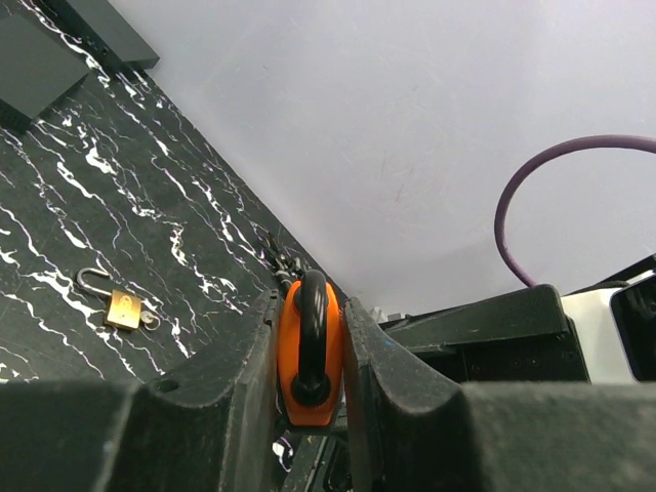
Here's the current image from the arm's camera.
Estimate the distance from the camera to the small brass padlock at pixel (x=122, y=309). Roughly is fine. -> 43 cm
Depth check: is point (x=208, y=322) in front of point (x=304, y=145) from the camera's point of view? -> yes
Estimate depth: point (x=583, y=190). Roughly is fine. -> 66 cm
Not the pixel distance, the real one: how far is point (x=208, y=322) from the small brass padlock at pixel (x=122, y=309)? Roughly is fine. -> 11 cm
